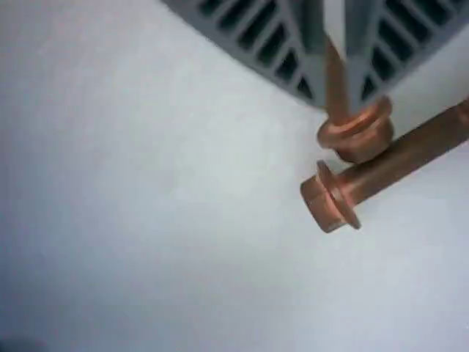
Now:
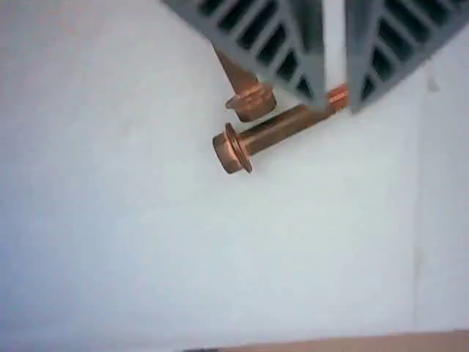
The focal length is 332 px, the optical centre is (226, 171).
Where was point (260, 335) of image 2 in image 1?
out of view
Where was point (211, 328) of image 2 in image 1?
out of view
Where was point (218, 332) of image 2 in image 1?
out of view
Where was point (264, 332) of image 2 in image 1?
out of view
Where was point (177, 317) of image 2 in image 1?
out of view
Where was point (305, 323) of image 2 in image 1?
out of view
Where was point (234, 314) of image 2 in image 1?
out of view
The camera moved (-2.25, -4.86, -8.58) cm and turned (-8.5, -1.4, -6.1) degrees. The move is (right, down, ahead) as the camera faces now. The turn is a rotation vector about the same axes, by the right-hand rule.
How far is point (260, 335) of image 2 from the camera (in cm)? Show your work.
Same point in image 1: out of view, so can't triangulate
Depth ≈ 24.2 cm
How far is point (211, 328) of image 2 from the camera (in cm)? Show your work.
Same point in image 1: out of view, so can't triangulate
Depth ≈ 24.4 cm
